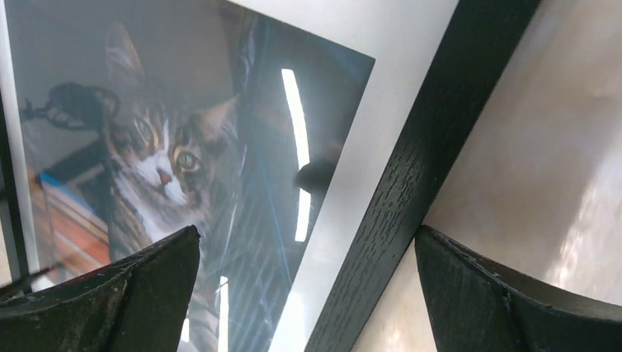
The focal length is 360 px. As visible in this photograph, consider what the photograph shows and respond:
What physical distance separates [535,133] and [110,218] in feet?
0.901

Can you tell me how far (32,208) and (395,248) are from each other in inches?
13.44

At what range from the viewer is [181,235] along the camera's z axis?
0.422 feet

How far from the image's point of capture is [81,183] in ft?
0.896

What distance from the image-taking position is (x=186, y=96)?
191 millimetres

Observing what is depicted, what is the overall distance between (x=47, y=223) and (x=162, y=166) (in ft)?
0.621

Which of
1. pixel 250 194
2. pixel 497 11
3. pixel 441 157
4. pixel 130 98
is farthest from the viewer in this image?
pixel 130 98

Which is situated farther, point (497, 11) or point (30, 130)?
point (30, 130)

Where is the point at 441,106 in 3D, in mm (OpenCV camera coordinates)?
(48, -25, 129)

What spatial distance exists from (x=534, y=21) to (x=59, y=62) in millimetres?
272

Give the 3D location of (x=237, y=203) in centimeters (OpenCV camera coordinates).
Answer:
(-4.0, 1.5, 19.6)

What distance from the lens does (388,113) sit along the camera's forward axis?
0.140 metres

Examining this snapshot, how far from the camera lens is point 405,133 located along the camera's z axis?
0.454 ft

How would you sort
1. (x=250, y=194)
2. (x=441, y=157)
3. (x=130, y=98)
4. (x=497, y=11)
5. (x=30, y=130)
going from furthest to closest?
(x=30, y=130) > (x=130, y=98) > (x=250, y=194) > (x=441, y=157) > (x=497, y=11)

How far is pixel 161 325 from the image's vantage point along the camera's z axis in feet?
0.357

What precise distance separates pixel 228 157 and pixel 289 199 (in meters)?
0.042

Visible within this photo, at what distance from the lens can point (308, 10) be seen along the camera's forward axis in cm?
14.2

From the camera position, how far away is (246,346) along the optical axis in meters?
0.233

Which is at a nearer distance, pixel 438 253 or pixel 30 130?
pixel 438 253

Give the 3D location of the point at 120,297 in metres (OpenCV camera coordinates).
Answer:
(-0.046, 0.029, 0.086)

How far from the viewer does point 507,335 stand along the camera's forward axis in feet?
0.250

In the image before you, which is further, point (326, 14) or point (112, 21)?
point (112, 21)

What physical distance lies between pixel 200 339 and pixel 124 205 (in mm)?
111
